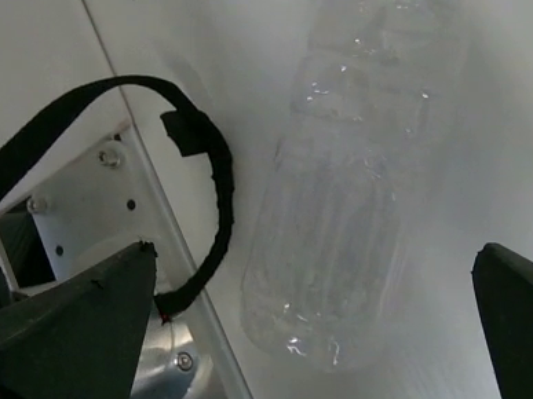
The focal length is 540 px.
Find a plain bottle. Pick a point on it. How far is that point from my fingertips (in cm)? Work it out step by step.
Where the fingertips would meet: pixel (313, 254), depth ≈ 14.9 cm
Plain bottle: pixel (373, 90), depth ≈ 25.5 cm
Forward = object depth − fingertip depth = 25.5 − 14.9 = 10.6 cm
Right of the fingertips ≈ 2.6 cm
Down from the fingertips ≈ -6.2 cm
Total distance = √(forward² + right² + down²) = √(10.6² + 2.6² + (-6.2)²) = 12.6 cm
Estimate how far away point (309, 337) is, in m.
0.271
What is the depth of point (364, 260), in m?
0.258
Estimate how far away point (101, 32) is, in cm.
32.4
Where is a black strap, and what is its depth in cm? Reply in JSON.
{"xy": [190, 127], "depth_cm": 28.1}
